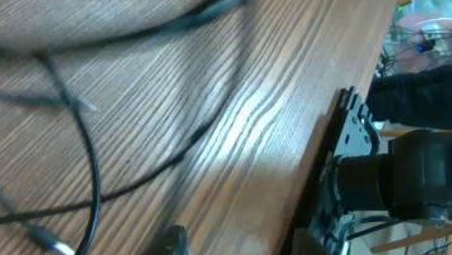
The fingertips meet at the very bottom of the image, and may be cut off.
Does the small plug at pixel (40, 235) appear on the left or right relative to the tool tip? Left.
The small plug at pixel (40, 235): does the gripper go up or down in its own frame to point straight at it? Down.
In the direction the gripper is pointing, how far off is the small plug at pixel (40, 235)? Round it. 0.13 m.
